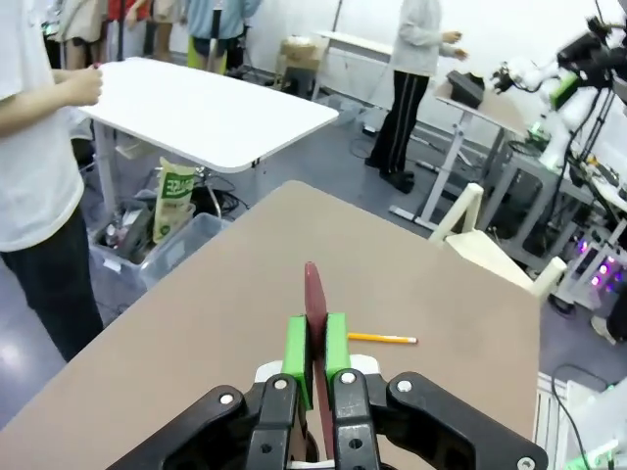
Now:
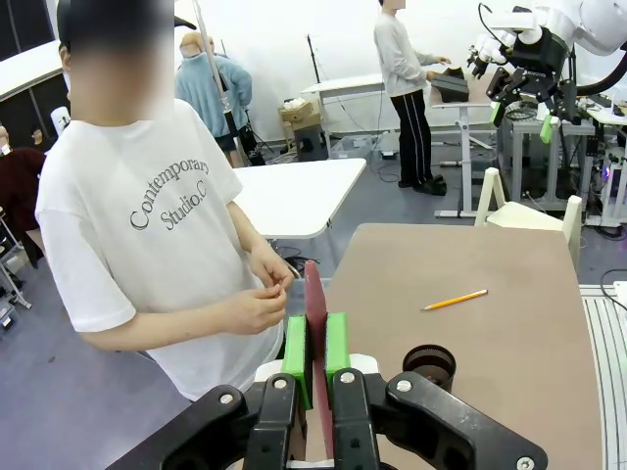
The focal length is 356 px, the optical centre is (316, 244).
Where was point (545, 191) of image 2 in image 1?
[512, 235]
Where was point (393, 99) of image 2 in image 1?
[395, 73]
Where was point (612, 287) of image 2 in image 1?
[564, 386]
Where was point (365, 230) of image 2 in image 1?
[294, 189]
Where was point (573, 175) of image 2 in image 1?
[546, 233]
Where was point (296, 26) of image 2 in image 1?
out of view
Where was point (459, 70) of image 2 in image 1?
[481, 79]
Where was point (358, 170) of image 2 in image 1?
[321, 122]
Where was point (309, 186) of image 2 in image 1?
[258, 114]
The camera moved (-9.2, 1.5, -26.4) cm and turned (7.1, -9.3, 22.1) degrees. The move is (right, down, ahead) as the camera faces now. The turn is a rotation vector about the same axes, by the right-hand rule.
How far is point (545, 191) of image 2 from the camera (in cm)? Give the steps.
Same point in image 1: (512, 235)
Lens distortion: too large to triangulate
Depth by eye ≈ 219.0 cm
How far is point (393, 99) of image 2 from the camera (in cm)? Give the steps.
Same point in image 1: (395, 73)
Lens distortion: too large to triangulate
Depth by eye ≈ 249.0 cm
